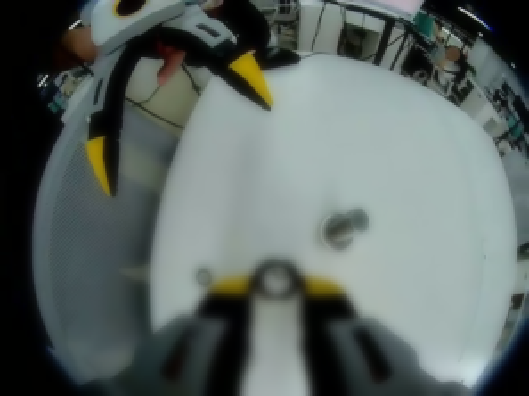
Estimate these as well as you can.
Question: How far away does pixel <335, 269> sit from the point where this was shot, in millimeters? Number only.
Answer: 157

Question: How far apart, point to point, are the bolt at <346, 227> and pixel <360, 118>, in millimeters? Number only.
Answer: 196

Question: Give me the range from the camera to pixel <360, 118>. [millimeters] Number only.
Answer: 218

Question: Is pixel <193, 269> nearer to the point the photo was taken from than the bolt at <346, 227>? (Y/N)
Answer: N

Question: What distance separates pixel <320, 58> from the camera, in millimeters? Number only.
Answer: 283

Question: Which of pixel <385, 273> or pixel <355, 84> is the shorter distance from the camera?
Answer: pixel <385, 273>

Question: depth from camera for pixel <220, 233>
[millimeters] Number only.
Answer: 175

